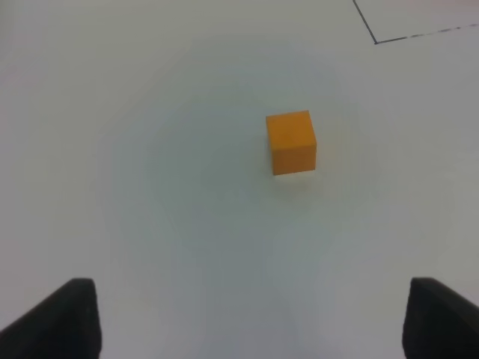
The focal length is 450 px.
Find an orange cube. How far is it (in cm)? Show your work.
Location: (292, 136)
Opposite edges: (288, 113), (296, 171)
Size in pixels = √((296 − 288)² + (171 − 113)²) = 59 px
Actual size ≈ 5.4 cm
Distance = focal length × actual size / size in pixels = 450 × 5.4 / 59 = 41.2 cm
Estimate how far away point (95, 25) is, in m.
0.583
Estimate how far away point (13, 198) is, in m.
0.442
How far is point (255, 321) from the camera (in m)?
0.350
